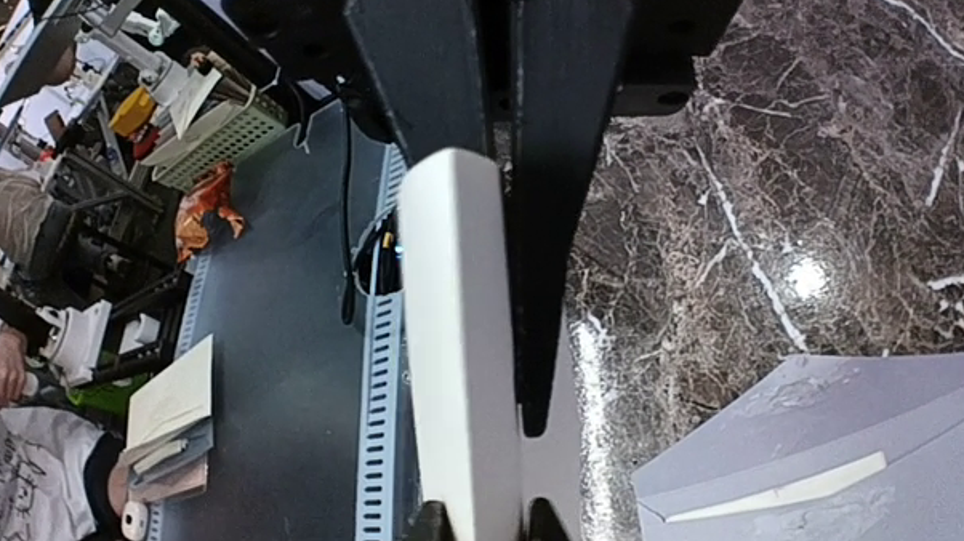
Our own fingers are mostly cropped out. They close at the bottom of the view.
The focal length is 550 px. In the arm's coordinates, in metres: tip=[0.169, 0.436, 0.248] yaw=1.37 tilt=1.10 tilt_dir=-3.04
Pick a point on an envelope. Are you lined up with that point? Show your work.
Envelope: at (838, 498)
Spot straight below the gripper: (484, 521)
Gap right in the image ≈ 0.081 m
Gap up in the image ≈ 0.002 m
Image right, in the arm's axes = (cos(yaw), sin(yaw)) = (cos(1.37), sin(1.37)) = (0.199, 0.980)
Image up, in the arm's axes = (-sin(yaw), cos(yaw)) = (-0.980, 0.199)
Move = gap right × image right + gap up × image up = 0.081 × (0.199, 0.980) + 0.002 × (-0.980, 0.199) = (0.014, 0.080) m
New position = tip + move = (0.169, 0.436) + (0.014, 0.080) = (0.183, 0.516) m
Length of the move = √(0.014² + 0.080²) = 0.081 m
Lined up (within 0.02 m)? 0.081 ≥ 0.02, so no
